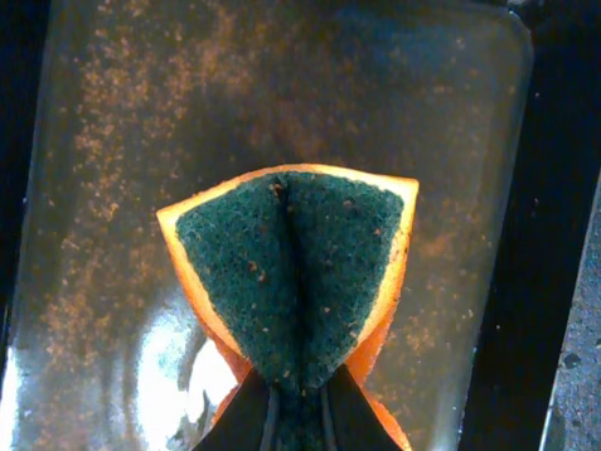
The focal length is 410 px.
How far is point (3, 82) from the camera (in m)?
0.124
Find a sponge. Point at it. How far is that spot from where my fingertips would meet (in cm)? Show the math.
Where the fingertips would meet: pixel (294, 372), depth ≈ 9.5 cm
Sponge: pixel (287, 239), depth ≈ 8.6 cm
Forward = object depth − fingertip depth = 8.6 − 9.5 = -0.9 cm
Right of the fingertips ≈ -0.1 cm
Down from the fingertips ≈ -3.1 cm
Distance = √(forward² + right² + down²) = √((-0.9)² + (-0.1)² + (-3.1)²) = 3.2 cm
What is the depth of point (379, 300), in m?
0.083
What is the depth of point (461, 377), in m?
0.159
